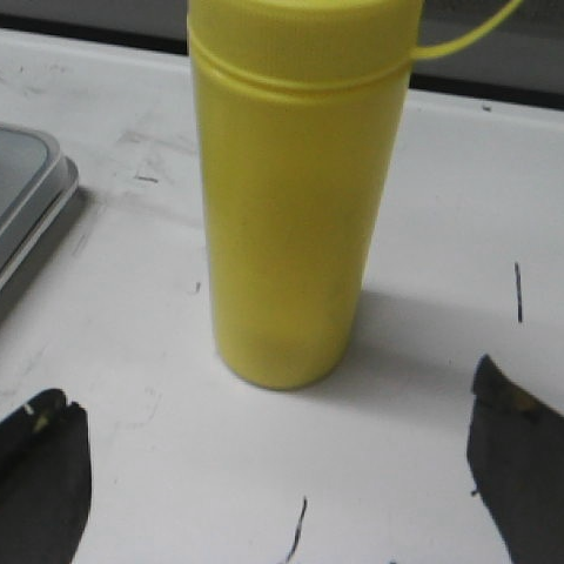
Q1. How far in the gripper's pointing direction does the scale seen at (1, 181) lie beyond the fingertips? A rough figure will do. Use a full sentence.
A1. The forward offset of the scale seen at (1, 181) from the gripper's fingertips along the tool axis is 7 in.

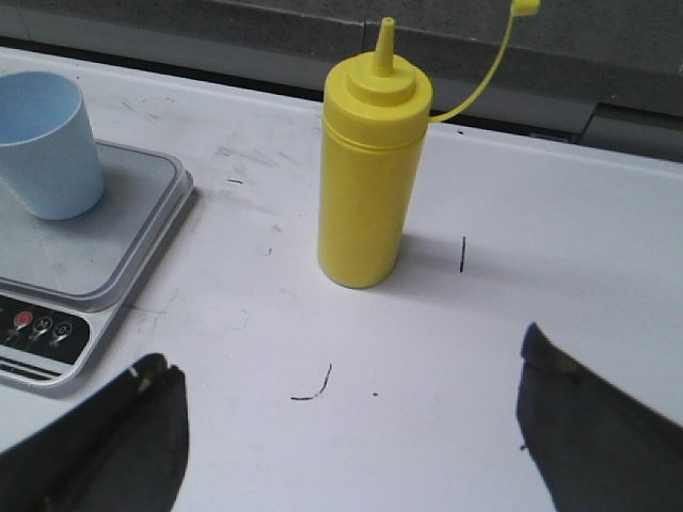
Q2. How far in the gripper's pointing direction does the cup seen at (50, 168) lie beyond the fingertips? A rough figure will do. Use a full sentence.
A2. The forward offset of the cup seen at (50, 168) from the gripper's fingertips along the tool axis is 9 in.

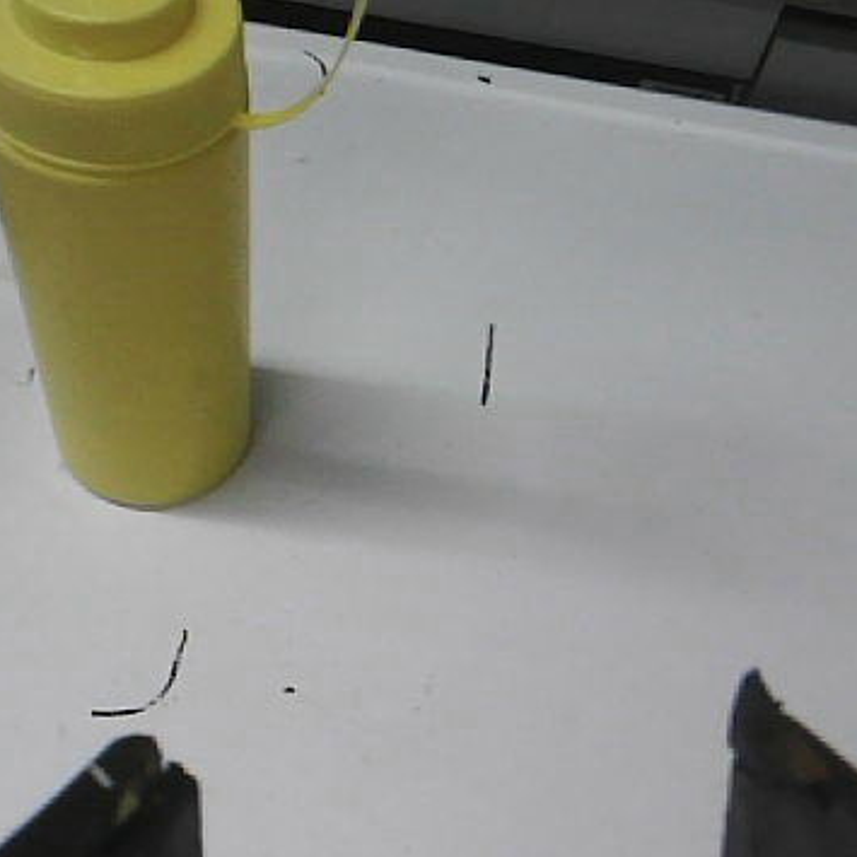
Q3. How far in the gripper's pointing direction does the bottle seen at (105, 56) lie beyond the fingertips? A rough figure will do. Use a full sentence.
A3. The forward offset of the bottle seen at (105, 56) from the gripper's fingertips along the tool axis is 7 in.

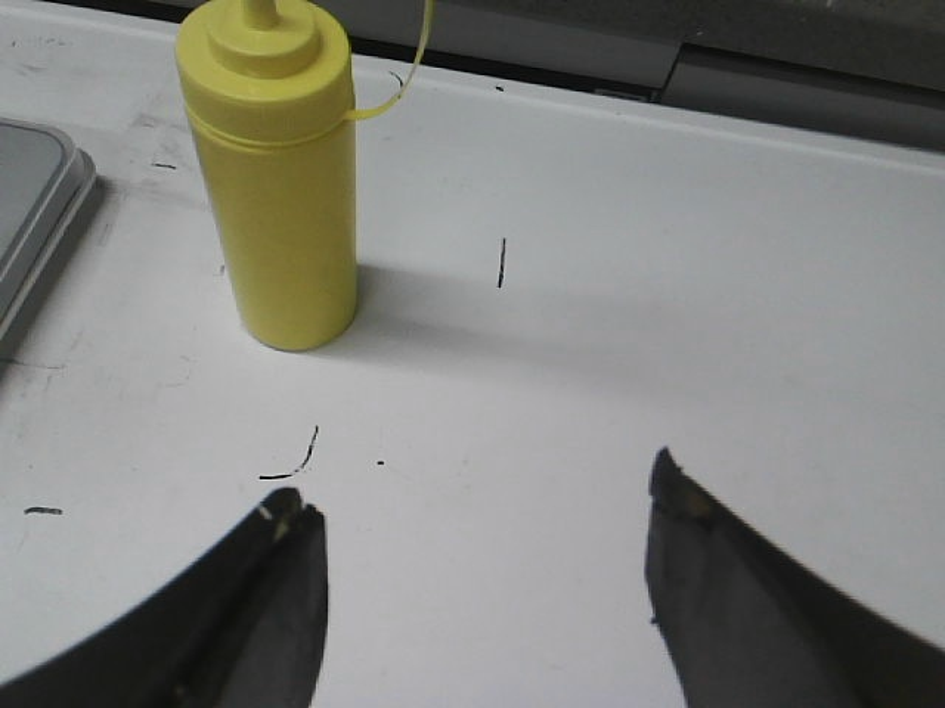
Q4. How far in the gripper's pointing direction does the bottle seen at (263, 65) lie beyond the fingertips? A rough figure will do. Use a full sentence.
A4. The forward offset of the bottle seen at (263, 65) from the gripper's fingertips along the tool axis is 6 in.

